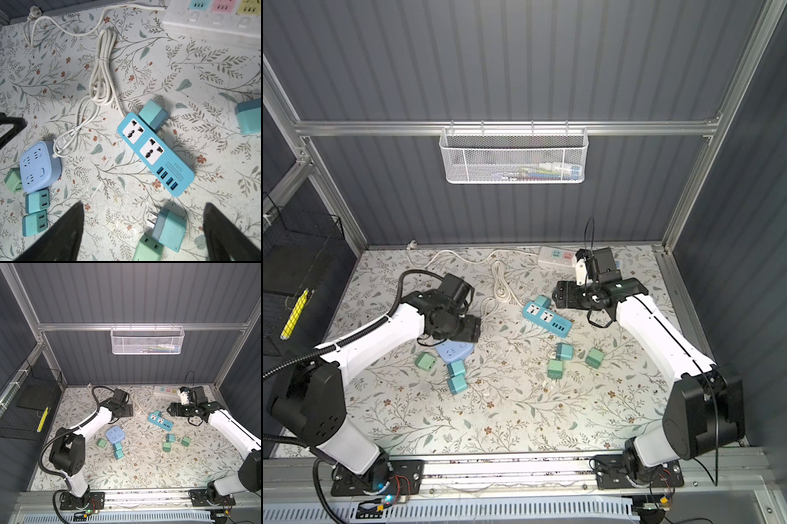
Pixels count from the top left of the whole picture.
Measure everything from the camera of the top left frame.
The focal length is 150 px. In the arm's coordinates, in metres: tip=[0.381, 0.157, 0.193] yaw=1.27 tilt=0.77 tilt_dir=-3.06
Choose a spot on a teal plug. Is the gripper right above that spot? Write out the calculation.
Teal plug: pixel (168, 228)
Spot straight below the gripper: (174, 182)
Error right in the picture ≈ -0.013 m
Error up in the picture ≈ -0.065 m
Picture right, in the arm's axes = (cos(yaw), sin(yaw)) = (cos(1.27), sin(1.27)) = (0.296, 0.955)
Picture up, in the arm's axes = (-sin(yaw), cos(yaw)) = (-0.955, 0.296)
Move = error right · picture right + error up · picture up = -0.013 · (0.296, 0.955) + (-0.065) · (-0.955, 0.296) = (0.058, -0.032) m
Target = tip + move = (0.381, 0.157) + (0.058, -0.032) = (0.439, 0.125) m
Distance to move = √(0.058² + (-0.032)²) = 0.066 m
Lined up (within 0.02 m)? 0.066 ≥ 0.02, so no
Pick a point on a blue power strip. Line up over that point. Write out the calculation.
Blue power strip: pixel (155, 153)
Spot straight below the gripper: (174, 182)
Error right in the picture ≈ -0.030 m
Error up in the picture ≈ 0.044 m
Picture right, in the arm's axes = (cos(yaw), sin(yaw)) = (cos(1.27), sin(1.27)) = (0.296, 0.955)
Picture up, in the arm's axes = (-sin(yaw), cos(yaw)) = (-0.955, 0.296)
Move = error right · picture right + error up · picture up = -0.030 · (0.296, 0.955) + 0.044 · (-0.955, 0.296) = (-0.051, -0.016) m
Target = tip + move = (0.381, 0.157) + (-0.051, -0.016) = (0.330, 0.141) m
Distance to move = √((-0.051)² + (-0.016)²) = 0.053 m
Already lined up (within 0.02 m)? 0.053 ≥ 0.02, so no
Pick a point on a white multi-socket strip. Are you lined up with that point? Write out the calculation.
White multi-socket strip: pixel (259, 20)
Spot straight below the gripper: (174, 182)
Error right in the picture ≈ 0.146 m
Error up in the picture ≈ 0.232 m
Picture right, in the arm's axes = (cos(yaw), sin(yaw)) = (cos(1.27), sin(1.27)) = (0.296, 0.955)
Picture up, in the arm's axes = (-sin(yaw), cos(yaw)) = (-0.955, 0.296)
Move = error right · picture right + error up · picture up = 0.146 · (0.296, 0.955) + 0.232 · (-0.955, 0.296) = (-0.178, 0.208) m
Target = tip + move = (0.381, 0.157) + (-0.178, 0.208) = (0.203, 0.365) m
Distance to move = √((-0.178)² + 0.208²) = 0.274 m
Lined up (within 0.02 m)? 0.274 ≥ 0.02, so no
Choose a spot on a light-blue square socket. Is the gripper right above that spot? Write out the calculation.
Light-blue square socket: pixel (39, 167)
Spot straight below the gripper: (174, 182)
Error right in the picture ≈ -0.310 m
Error up in the picture ≈ 0.020 m
Picture right, in the arm's axes = (cos(yaw), sin(yaw)) = (cos(1.27), sin(1.27)) = (0.296, 0.955)
Picture up, in the arm's axes = (-sin(yaw), cos(yaw)) = (-0.955, 0.296)
Move = error right · picture right + error up · picture up = -0.310 · (0.296, 0.955) + 0.020 · (-0.955, 0.296) = (-0.111, -0.290) m
Target = tip + move = (0.381, 0.157) + (-0.111, -0.290) = (0.270, -0.133) m
Distance to move = √((-0.111)² + (-0.290)²) = 0.311 m
Lined up (within 0.02 m)? 0.311 ≥ 0.02, so no
